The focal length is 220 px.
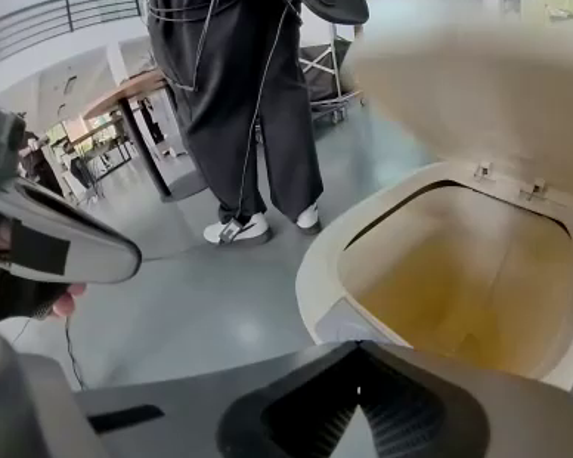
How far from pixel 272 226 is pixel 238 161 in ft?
1.142

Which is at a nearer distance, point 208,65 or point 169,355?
point 208,65

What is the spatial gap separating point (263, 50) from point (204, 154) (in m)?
0.337

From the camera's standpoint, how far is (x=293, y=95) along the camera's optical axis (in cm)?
58.9

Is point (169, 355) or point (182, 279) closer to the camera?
point (169, 355)

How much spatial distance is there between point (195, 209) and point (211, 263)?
563mm

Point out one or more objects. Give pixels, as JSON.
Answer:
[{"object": "bin", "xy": [471, 282]}, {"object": "lid", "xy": [517, 96]}]

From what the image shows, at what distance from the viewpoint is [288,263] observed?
30.40 inches

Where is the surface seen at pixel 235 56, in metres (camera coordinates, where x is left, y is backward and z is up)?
(0.150, -0.496, 0.420)

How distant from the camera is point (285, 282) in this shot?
0.710m

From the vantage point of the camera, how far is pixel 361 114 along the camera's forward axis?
2.215 meters

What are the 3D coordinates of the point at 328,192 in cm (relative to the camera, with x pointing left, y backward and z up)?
(-19.7, -105.8, 17.6)

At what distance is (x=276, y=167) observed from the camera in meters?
0.721

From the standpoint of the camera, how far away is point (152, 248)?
1.157 metres

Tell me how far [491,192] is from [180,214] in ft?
4.753

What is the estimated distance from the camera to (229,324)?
0.661 metres

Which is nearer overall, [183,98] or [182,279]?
[183,98]

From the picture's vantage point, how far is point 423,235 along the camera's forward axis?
8.68 inches
